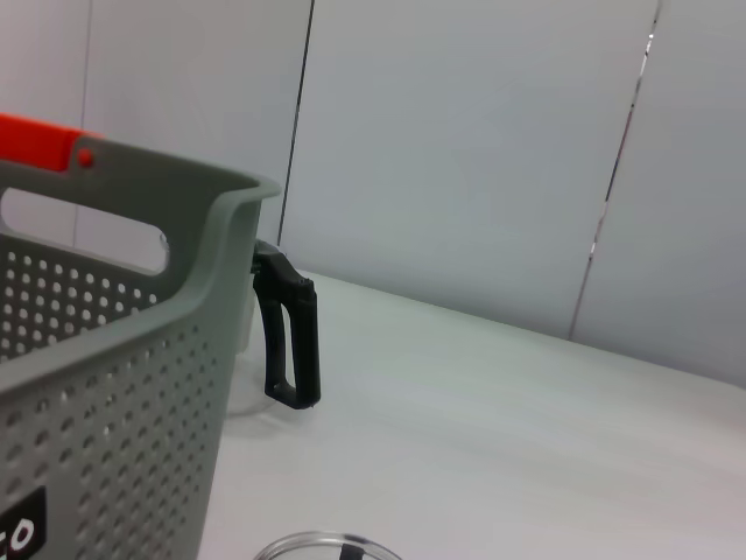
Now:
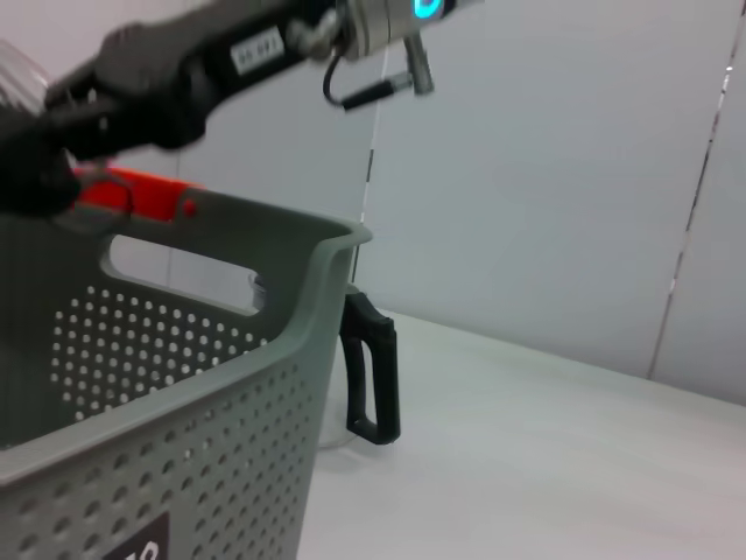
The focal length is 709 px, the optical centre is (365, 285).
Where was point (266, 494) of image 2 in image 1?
[164, 463]
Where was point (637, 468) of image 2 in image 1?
[553, 426]
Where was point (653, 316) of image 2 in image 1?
[573, 279]
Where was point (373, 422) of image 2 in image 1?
[292, 386]
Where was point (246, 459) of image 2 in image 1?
[139, 427]
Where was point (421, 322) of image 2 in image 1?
[347, 285]
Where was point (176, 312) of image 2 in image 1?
[73, 271]
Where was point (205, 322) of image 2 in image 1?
[105, 283]
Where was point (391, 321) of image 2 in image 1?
[310, 282]
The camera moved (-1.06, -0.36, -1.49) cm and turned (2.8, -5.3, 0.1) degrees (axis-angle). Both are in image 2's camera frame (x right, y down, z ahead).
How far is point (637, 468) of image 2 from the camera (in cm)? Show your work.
Same point in image 1: (553, 426)
Lens distortion: small
With the camera's turn undone = (553, 426) rotated by (-2.8, 5.3, -0.1) degrees = (628, 467)
Parallax in x = 628 - 637 = -9 px, too small to triangulate
Depth by eye ≈ 58.0 cm
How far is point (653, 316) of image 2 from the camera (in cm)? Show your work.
Same point in image 1: (573, 279)
Lens distortion: small
With the camera's turn undone = (573, 279) rotated by (-2.8, 5.3, -0.1) degrees = (647, 314)
Parallax in x = 647 - 653 = -6 px, too small to triangulate
Depth by eye ≈ 83.1 cm
